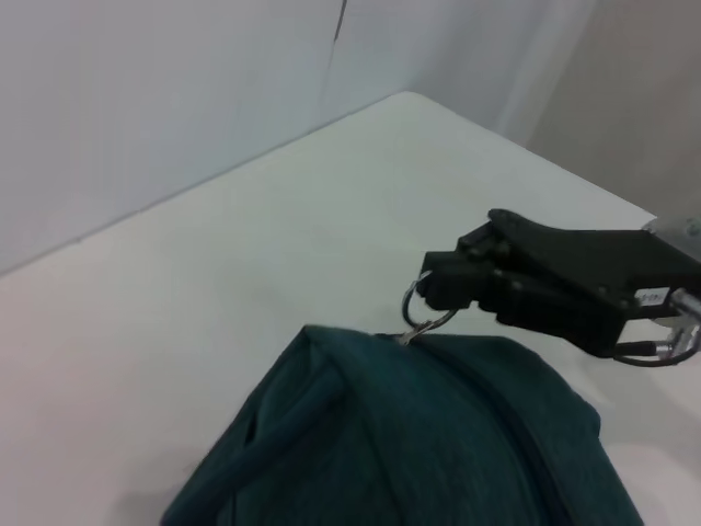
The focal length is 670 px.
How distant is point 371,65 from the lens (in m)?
0.725

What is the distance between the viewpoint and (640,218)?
769 millimetres

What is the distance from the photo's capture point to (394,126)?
30.54 inches

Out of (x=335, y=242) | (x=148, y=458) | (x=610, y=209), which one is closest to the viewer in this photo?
(x=148, y=458)

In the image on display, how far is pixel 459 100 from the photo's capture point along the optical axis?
1.038m

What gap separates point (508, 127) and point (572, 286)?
1.195m

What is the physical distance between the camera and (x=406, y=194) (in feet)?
2.219

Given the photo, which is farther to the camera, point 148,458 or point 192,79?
point 192,79

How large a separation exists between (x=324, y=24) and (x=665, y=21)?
40.53 inches

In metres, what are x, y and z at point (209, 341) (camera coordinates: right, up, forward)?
(-0.092, -0.052, 0.461)

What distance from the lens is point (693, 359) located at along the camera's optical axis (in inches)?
23.33

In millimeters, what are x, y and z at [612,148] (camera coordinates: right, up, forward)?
(609, 267, 1521)

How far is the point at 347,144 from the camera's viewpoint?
717 mm

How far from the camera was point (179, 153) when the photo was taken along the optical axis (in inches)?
21.02

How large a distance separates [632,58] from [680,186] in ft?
1.005

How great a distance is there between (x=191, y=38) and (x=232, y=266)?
0.557 ft

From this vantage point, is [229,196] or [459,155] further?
[459,155]

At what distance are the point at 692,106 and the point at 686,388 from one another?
3.395 ft

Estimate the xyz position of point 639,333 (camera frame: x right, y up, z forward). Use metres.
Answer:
(0.266, -0.061, 0.606)

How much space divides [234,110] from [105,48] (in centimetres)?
16.1

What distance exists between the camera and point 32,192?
1.405 ft

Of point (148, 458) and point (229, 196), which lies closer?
point (148, 458)

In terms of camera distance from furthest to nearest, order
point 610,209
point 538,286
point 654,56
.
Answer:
point 654,56 → point 610,209 → point 538,286
